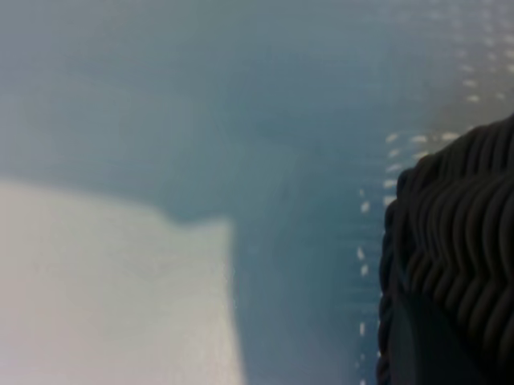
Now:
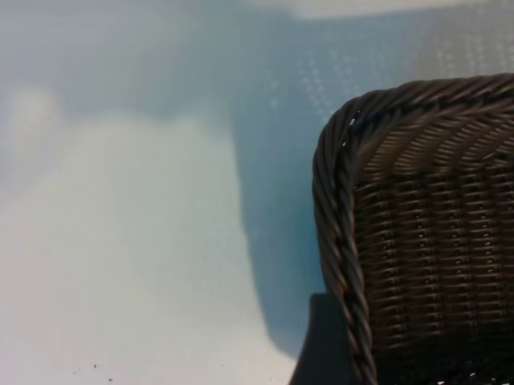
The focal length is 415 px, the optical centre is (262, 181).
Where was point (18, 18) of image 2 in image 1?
out of view
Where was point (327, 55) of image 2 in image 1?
out of view
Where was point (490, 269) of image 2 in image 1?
out of view
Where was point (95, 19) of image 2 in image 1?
out of view
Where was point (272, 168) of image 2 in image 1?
[304, 127]
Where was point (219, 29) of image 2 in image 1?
out of view
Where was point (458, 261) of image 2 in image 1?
out of view
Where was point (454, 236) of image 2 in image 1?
out of view
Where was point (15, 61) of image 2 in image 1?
out of view
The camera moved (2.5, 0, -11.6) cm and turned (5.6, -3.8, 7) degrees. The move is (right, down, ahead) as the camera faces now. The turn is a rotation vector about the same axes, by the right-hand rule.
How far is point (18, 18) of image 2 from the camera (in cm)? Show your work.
Match in image 1: out of view, so can't triangulate
Depth ≈ 31.5 cm
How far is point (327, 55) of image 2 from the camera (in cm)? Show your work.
Match in image 1: out of view, so can't triangulate
Depth ≈ 34.0 cm
